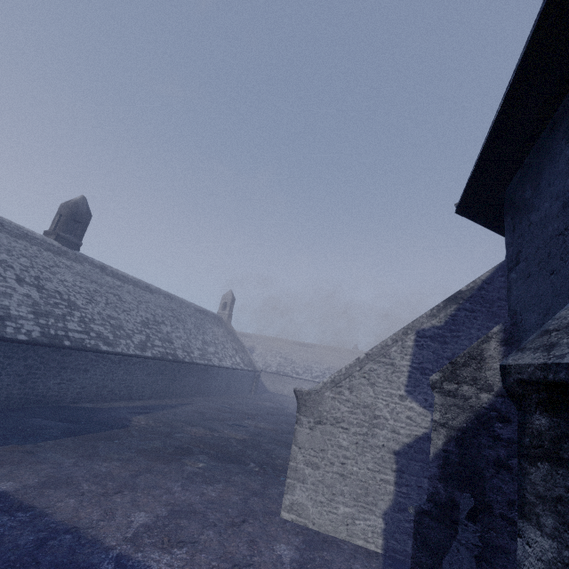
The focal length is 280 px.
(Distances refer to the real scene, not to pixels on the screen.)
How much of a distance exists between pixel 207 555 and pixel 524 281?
7.51m

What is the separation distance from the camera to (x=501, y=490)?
358 cm

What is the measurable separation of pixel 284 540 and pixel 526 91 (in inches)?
367

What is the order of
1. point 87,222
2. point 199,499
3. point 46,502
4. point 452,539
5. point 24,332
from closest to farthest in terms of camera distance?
point 452,539 < point 46,502 < point 199,499 < point 24,332 < point 87,222

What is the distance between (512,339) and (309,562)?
243 inches

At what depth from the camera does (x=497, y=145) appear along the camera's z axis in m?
3.92

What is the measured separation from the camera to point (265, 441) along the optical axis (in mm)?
15008

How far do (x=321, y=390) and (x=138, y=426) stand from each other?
999 cm

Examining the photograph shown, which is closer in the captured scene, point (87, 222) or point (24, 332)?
point (24, 332)

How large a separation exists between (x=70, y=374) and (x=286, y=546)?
13.8 m

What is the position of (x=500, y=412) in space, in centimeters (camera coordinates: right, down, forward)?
(292, 173, 383)

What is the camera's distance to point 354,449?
7.73 meters

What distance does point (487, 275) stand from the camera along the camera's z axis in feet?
27.5

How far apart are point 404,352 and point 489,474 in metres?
4.59

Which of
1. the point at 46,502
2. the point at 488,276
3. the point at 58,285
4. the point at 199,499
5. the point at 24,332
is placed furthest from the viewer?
the point at 58,285

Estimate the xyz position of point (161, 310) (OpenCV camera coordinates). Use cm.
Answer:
(-1115, 238, 2577)

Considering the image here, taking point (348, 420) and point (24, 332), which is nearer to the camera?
point (348, 420)

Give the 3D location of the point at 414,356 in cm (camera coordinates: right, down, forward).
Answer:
(371, 204, 810)

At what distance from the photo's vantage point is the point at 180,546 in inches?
228

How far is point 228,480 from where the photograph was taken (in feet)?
30.7

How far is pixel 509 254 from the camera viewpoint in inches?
176

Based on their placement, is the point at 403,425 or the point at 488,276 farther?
the point at 488,276

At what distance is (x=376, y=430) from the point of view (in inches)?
305
